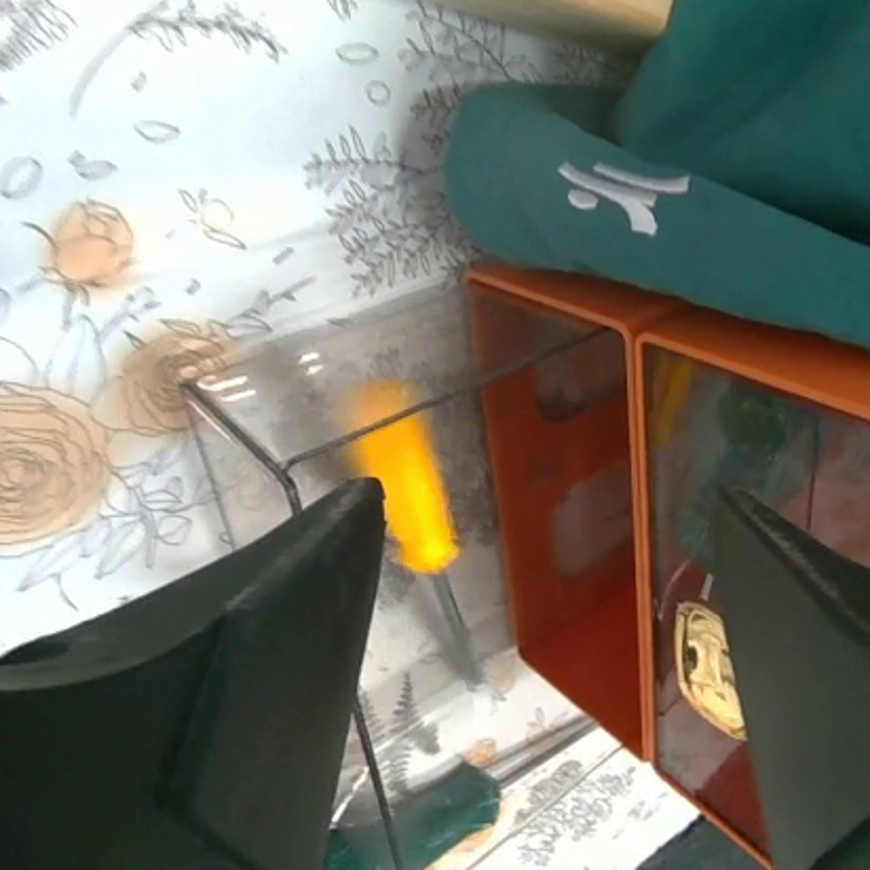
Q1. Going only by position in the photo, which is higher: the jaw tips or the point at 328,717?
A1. the jaw tips

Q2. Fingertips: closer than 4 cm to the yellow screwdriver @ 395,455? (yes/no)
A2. no

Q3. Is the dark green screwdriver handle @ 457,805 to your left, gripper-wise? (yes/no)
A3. yes

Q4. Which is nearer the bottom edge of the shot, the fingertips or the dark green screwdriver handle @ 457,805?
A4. the dark green screwdriver handle @ 457,805

